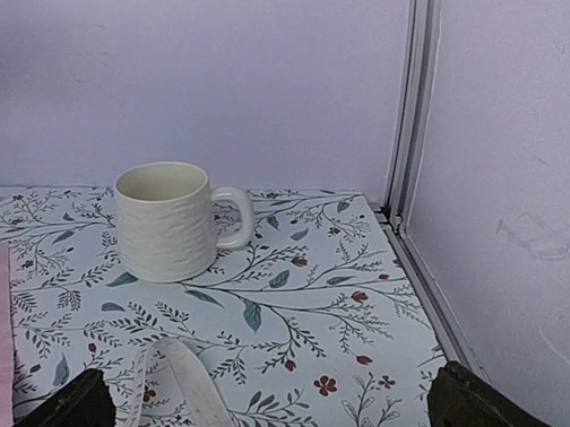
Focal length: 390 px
camera range to the spot at pixel column 461, row 116: 37.6 cm
the spot at pixel column 461, row 116 ↔ the spot at pixel column 318, row 127 distance: 18.5 cm
range the spot at pixel column 452, row 316 to the spot at pixel column 569, row 390: 18.0 cm
deeper object, the spot at pixel column 569, row 390 vs the spot at pixel column 452, row 316: the spot at pixel column 452, row 316
estimated depth of the spot at pixel column 34, row 132: 45.5 cm
viewer distance to the spot at pixel column 318, row 127: 48.7 cm
